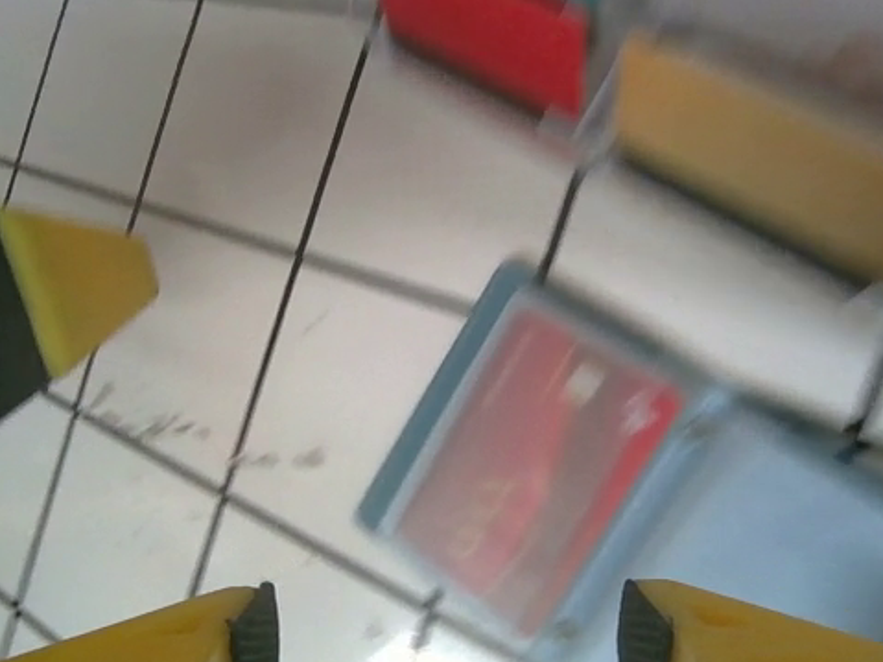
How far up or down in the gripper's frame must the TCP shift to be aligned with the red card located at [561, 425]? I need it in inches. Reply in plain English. You'd move 1.7 inches down.
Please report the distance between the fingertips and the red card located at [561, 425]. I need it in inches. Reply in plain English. Estimated at 5.1 inches.
